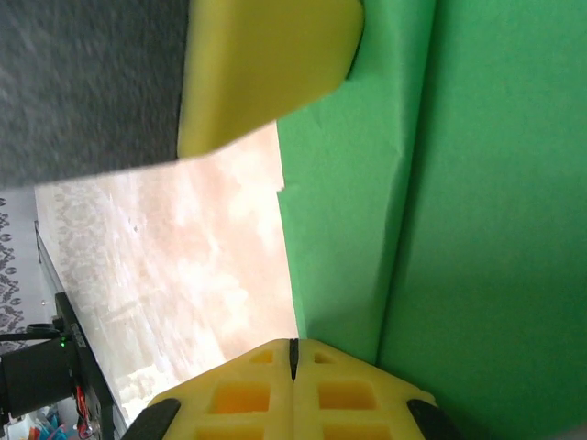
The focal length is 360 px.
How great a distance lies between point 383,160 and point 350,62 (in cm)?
1.9

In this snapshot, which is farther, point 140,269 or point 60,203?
point 60,203

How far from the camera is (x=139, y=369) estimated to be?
0.745 feet

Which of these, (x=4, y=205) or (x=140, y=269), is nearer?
(x=140, y=269)

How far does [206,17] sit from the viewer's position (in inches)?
1.66

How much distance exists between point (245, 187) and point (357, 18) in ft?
0.19

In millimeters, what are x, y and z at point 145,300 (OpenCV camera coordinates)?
(-82, 42, 198)

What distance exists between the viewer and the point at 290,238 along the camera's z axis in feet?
0.30

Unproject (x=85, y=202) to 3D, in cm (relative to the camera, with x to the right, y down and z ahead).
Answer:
(-16.1, -1.7, 27.8)

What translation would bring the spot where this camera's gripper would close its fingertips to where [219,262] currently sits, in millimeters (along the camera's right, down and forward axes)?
(-27, -22, 34)

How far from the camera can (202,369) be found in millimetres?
152

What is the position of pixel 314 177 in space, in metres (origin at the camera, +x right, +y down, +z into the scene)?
(0.005, -0.011, 0.082)

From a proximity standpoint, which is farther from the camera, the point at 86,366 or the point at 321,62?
the point at 86,366

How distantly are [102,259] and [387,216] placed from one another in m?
0.25

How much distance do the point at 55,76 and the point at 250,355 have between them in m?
0.06

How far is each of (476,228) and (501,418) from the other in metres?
0.03

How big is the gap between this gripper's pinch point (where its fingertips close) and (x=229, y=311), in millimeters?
41

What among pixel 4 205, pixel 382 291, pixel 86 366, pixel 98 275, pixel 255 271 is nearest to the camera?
pixel 382 291

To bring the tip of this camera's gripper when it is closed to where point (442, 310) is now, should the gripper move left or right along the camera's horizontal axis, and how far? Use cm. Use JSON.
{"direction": "right", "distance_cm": 2.6}

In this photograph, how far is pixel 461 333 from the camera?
0.06 meters

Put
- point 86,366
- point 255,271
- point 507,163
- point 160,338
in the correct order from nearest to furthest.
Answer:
point 507,163 < point 255,271 < point 160,338 < point 86,366

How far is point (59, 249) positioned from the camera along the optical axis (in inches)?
16.77

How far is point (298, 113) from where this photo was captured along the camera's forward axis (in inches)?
3.22

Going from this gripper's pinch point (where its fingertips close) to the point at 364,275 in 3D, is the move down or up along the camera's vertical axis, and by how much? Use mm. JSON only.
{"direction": "up", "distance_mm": 25}

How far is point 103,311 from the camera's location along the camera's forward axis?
28.6cm

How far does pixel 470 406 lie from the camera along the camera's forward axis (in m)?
0.06
